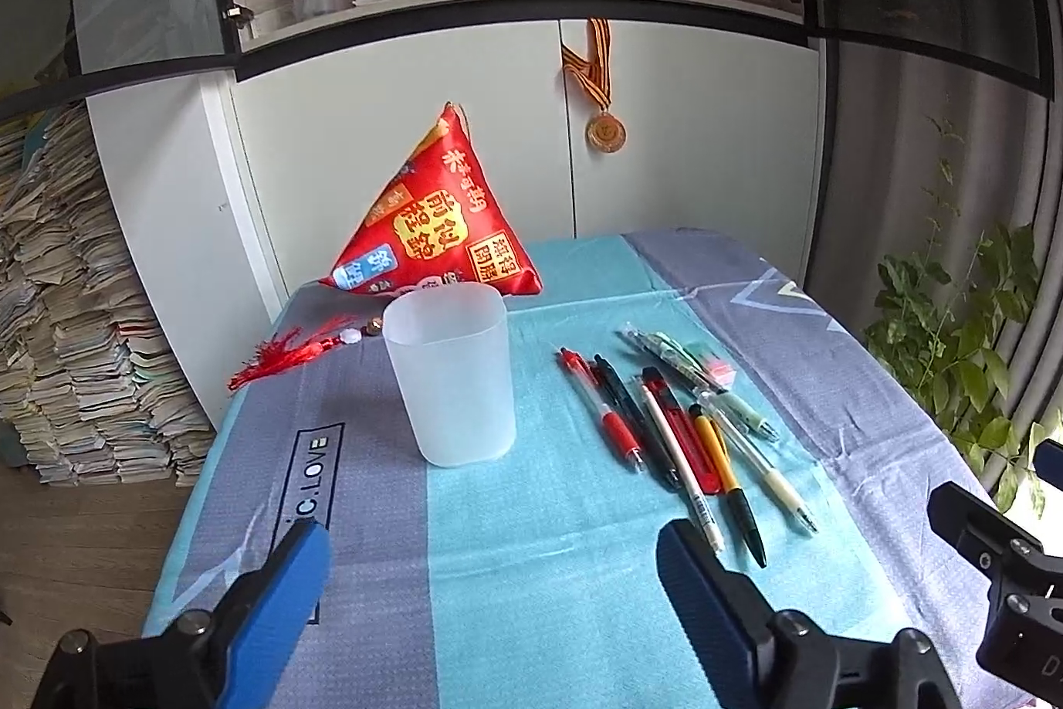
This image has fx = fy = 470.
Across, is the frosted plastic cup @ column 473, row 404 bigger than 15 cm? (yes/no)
No.
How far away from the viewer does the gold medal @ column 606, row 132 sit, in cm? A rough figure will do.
66 cm.
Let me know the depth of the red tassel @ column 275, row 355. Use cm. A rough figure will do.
42 cm.
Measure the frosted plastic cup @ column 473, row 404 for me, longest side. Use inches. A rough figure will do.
4 in.
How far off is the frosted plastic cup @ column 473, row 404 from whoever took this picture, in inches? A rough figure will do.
11 in.
